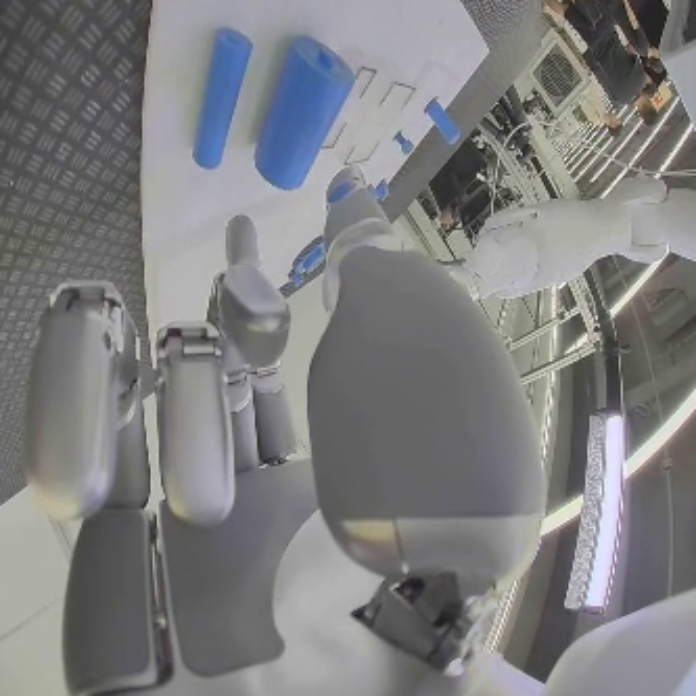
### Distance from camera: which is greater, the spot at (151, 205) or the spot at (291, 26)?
spot at (151, 205)

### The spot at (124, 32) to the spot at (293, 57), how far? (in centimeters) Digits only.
7.0

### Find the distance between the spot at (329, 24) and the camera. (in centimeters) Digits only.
9.8

